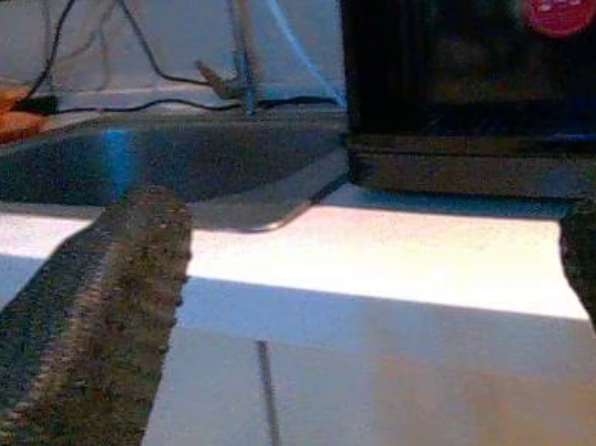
> Tell me the depth offset from the spot at column 415, row 255 to the spot at column 517, row 46. Give it in cm.
Roughly 5.8 cm.
> What's the depth of the spot at column 432, row 215 in this frame, in cm?
Roughly 40.2 cm.
> What distance is the spot at column 420, row 124 from the camera at, in cm?
Roughly 43.7 cm.
> Between the spot at column 336, row 200 and the spot at column 420, row 124, what's the distance, in cm?
Roughly 8.2 cm.
> distance camera the spot at column 345, row 49
Give it in cm.
Roughly 41.9 cm.
> How far back from the lens is the spot at column 100, row 233, in cm?
Roughly 8.3 cm.
> For the log: distance between the spot at column 432, row 215 and the spot at column 415, row 255, in cm?
Roughly 6.1 cm.
